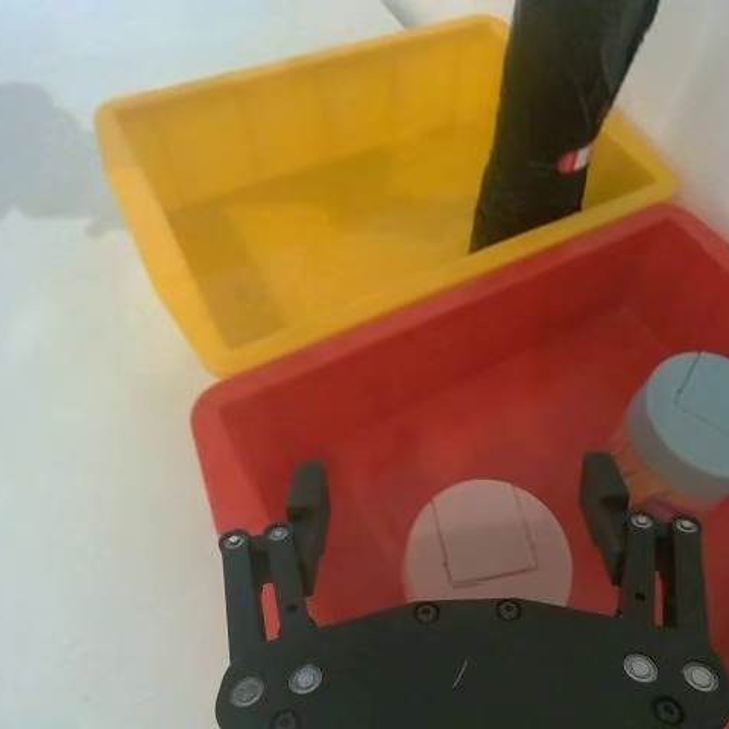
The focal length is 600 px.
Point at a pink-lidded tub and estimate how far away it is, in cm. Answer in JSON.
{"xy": [488, 552], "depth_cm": 17.6}
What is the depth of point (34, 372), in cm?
28.8
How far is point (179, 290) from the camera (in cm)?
23.6
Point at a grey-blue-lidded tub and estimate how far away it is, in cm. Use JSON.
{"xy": [702, 427], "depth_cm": 20.4}
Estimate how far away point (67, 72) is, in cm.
40.7
